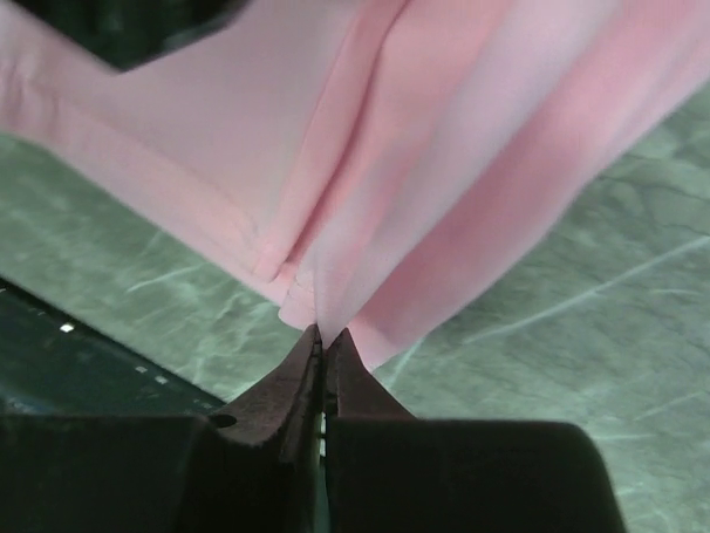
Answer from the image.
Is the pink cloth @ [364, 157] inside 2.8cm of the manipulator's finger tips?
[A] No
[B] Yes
A
